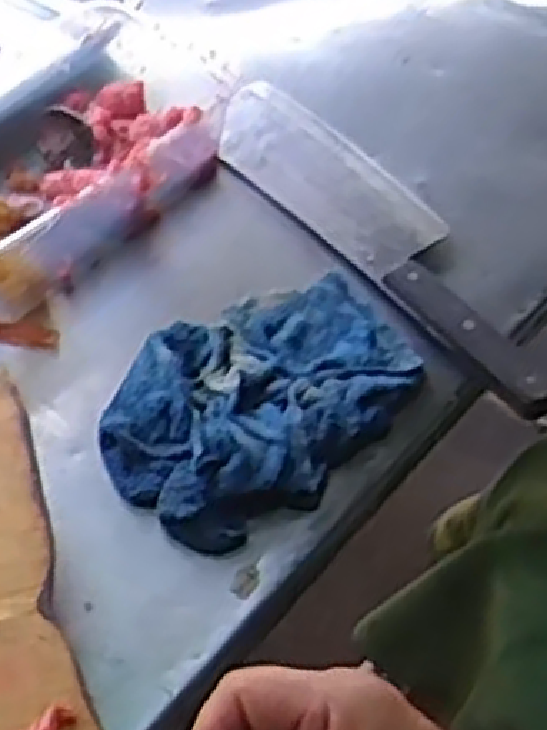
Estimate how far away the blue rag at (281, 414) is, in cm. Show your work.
Endpoints: (129, 504), (349, 284)
True span ≈ 19.5 cm
Span in the image = sqrt((349 - 129)^2 + (504 - 284)^2) = 311 px
Focal length ≈ 1110 px
Distance = focal length * true span / span in the image = 1110 * 19.5 / 311 = 69.6 cm
